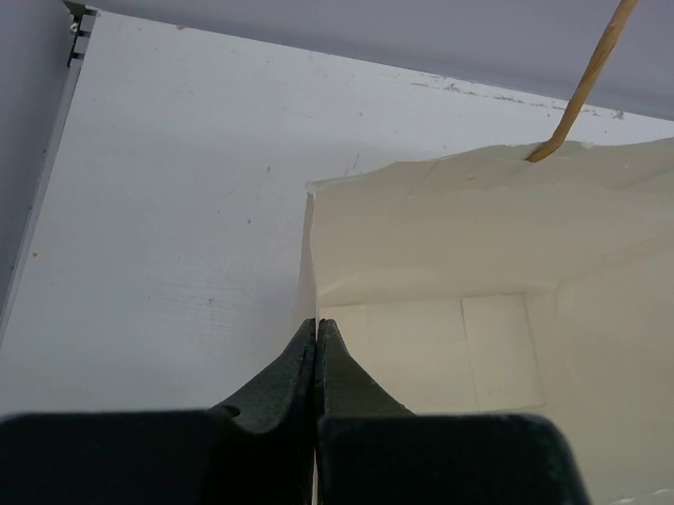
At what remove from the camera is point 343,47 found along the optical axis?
49.3 centimetres

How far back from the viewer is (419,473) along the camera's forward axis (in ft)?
0.100

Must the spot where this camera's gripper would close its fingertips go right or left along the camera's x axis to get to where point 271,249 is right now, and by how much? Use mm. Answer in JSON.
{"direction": "left", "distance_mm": 67}

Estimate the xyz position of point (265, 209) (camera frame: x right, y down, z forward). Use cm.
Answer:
(-8.3, -4.9, 43.6)

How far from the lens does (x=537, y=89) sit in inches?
20.68

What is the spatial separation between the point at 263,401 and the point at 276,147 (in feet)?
1.335

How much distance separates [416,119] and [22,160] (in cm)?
42.9

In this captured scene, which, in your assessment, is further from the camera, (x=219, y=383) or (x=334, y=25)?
(x=334, y=25)

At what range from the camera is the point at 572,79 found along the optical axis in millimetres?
516

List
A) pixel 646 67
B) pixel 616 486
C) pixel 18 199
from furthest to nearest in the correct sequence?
pixel 646 67 > pixel 18 199 > pixel 616 486

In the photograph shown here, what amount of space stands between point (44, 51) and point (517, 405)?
0.627 m

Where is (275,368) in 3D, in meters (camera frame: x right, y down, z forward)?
(-0.016, 0.027, 0.097)

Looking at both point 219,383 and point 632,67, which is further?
point 632,67

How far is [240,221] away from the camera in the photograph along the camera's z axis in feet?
1.407

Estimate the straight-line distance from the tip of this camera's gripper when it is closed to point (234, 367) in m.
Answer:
0.280

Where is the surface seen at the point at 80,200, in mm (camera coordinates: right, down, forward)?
(-266, -56, 410)

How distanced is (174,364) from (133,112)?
271mm

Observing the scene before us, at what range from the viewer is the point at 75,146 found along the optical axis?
0.422 meters

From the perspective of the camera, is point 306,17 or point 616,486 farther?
point 306,17

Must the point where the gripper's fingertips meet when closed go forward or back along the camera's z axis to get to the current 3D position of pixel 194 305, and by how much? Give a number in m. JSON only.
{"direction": "forward", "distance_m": 0.256}

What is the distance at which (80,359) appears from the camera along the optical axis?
1.243 feet

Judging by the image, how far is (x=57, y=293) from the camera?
0.388 metres

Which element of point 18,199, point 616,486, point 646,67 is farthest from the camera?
point 646,67

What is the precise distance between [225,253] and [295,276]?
2.94 inches

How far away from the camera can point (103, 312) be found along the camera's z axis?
39.0 cm

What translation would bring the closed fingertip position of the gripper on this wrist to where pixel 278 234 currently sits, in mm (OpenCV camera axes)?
(-60, -47, 284)

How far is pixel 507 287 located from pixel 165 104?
41.1 cm
